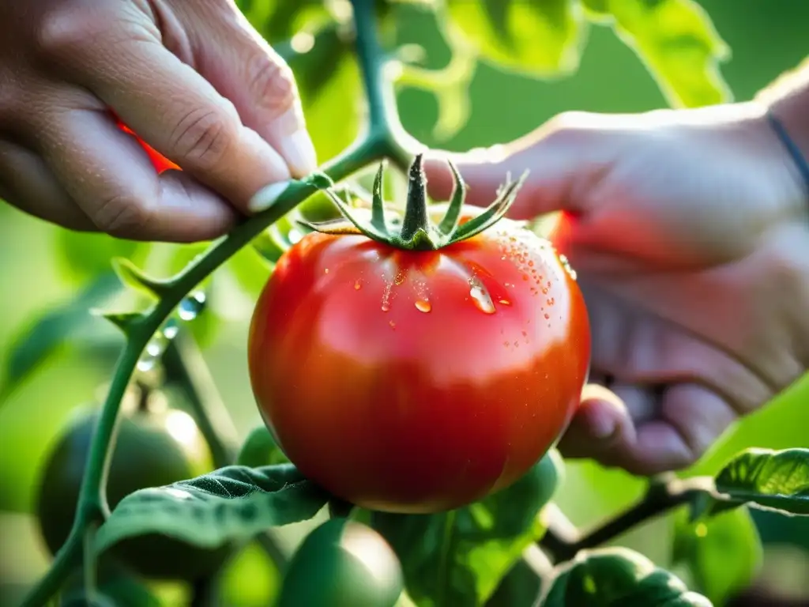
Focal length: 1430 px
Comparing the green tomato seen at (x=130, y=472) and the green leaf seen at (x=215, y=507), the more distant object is the green tomato.
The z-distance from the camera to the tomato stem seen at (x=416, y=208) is 13.2 inches.
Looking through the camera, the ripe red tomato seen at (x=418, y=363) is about 12.6 inches away.
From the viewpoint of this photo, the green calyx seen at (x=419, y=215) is 13.3 inches away.
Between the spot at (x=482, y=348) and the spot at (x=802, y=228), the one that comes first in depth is the spot at (x=482, y=348).
